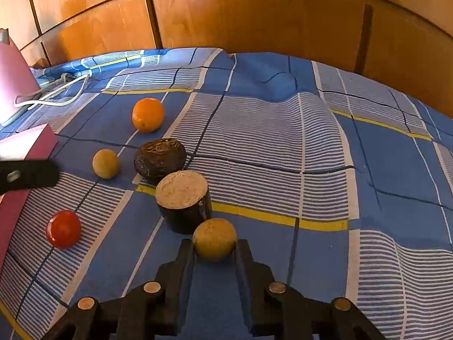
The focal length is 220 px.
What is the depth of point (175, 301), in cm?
7.5
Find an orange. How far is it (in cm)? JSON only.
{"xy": [148, 114], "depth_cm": 20.7}
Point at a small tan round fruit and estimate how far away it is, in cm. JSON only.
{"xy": [215, 235], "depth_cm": 11.9}
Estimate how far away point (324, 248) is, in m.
0.126
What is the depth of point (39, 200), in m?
0.173
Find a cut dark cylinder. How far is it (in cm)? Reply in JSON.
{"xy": [182, 194], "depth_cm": 13.5}
